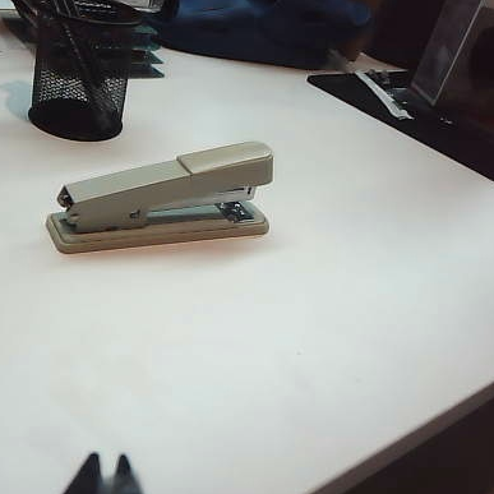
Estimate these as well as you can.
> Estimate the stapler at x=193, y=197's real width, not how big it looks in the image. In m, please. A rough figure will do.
around 0.05 meters
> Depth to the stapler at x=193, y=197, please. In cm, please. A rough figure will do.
around 38 centimeters
